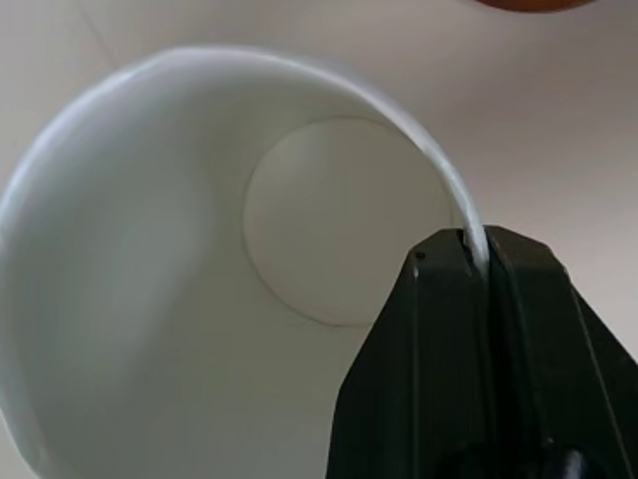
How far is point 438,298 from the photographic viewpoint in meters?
0.074

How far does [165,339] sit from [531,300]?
80 mm

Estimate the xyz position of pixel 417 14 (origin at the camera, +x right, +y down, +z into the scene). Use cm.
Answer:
(4.0, -9.1, 26.7)

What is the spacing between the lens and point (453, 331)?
2.74 inches

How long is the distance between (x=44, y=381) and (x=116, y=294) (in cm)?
2.3

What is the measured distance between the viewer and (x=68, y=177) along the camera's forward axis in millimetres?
100

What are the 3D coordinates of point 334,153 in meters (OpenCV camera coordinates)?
(0.004, -0.019, 0.151)

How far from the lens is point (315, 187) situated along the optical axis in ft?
0.508

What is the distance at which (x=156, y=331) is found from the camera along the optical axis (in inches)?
5.13

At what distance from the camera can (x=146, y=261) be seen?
0.431 ft

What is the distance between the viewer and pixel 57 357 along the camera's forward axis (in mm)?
106

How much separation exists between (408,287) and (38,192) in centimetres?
5.3

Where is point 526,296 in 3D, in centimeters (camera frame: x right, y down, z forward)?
(2.2, 0.6, 7.1)

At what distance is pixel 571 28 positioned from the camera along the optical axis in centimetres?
24.2

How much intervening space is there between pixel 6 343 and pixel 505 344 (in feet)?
0.221

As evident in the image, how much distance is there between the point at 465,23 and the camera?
0.260 metres
